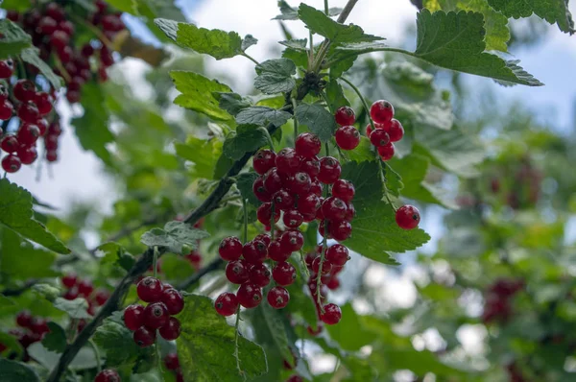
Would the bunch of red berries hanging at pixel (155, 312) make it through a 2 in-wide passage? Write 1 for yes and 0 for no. 1
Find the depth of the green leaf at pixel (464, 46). 13.8 in.
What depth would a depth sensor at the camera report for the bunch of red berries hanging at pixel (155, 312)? 13.4 in.
